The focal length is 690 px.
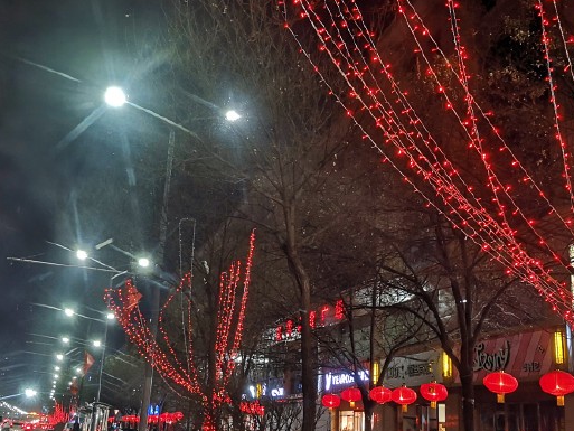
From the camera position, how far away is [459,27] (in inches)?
952

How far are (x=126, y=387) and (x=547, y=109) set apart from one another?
157 ft

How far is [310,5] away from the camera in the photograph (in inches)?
342

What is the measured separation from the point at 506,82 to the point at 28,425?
56.8 metres

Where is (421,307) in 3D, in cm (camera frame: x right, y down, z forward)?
(440, 304, 2361)

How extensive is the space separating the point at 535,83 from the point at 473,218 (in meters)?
3.72

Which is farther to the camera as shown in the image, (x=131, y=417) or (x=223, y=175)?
(x=131, y=417)

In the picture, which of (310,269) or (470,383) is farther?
(310,269)

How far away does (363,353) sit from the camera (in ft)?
113

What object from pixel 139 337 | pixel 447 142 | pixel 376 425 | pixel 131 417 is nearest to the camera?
pixel 447 142

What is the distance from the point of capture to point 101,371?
132 feet

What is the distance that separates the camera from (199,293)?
2516 cm

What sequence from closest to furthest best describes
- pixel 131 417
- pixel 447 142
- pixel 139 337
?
1. pixel 447 142
2. pixel 139 337
3. pixel 131 417

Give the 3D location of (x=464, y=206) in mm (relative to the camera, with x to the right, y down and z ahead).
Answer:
(3615, -189, 14661)

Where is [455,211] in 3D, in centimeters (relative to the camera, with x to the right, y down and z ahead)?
(360, -10, 1537)

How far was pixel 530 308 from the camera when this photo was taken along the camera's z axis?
22.5m

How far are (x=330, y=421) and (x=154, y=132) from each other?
85.5 feet

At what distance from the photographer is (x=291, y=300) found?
24422mm

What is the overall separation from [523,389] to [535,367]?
2714mm

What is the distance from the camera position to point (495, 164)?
14.7 meters

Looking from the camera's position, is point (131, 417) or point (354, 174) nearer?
point (354, 174)

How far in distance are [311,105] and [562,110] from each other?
472 centimetres

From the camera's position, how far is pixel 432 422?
1180 inches
